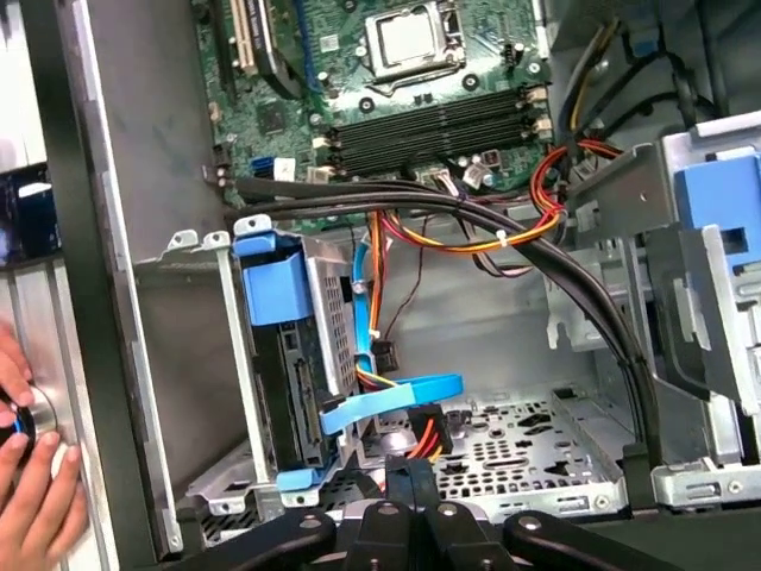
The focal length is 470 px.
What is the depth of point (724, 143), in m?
0.175
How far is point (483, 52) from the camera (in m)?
0.329
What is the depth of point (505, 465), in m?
0.238
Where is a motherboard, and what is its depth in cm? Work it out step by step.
Location: (328, 89)
Edge pixels: (208, 97), (546, 97)
Size in the image = 546 − 208 = 338 px
Real size ≈ 24.7 cm
Distance = focal length × real size ÷ size in the image = 470 × 24.7 ÷ 338 = 34.3 cm
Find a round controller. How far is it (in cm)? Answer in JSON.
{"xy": [36, 419], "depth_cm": 40.6}
